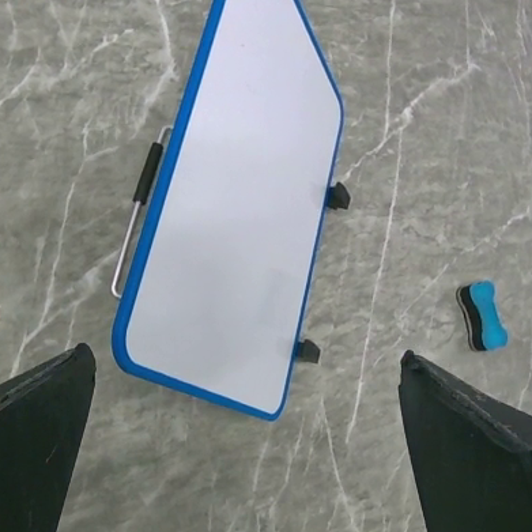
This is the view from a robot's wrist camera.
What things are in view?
A blue-framed whiteboard with a metal handle and a small blue and black eraser lie on a grey marbled surface, with two dark gripper fingers at the edges.

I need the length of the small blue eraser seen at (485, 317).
3 inches or so.

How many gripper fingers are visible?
Two gripper fingers

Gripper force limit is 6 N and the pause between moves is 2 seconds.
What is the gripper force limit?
The gripper force limit is 6 N.

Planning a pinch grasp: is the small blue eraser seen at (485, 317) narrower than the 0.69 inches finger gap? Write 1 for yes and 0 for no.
0

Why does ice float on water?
Ice floats because it is less dense than liquid water.

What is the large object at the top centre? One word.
Whiteboard

